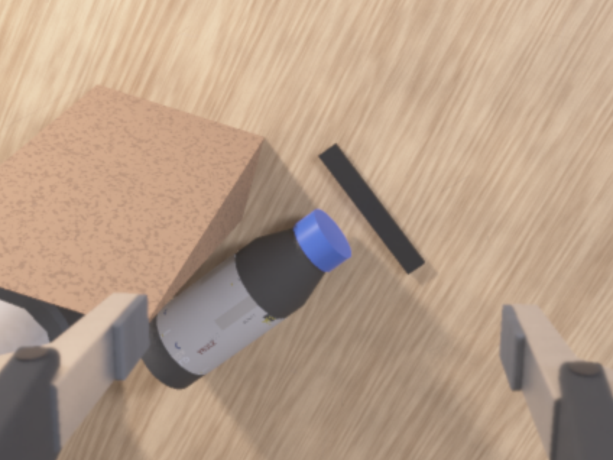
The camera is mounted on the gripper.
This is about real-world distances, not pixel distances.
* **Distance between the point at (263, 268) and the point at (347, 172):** 6.6 centimeters
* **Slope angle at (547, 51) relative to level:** 0°
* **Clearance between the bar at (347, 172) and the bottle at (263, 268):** 1.4 centimeters
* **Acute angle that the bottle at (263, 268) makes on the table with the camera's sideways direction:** 39°
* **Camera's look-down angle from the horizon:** 70°
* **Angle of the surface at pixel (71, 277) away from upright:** 19°
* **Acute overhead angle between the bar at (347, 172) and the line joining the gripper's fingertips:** 52°
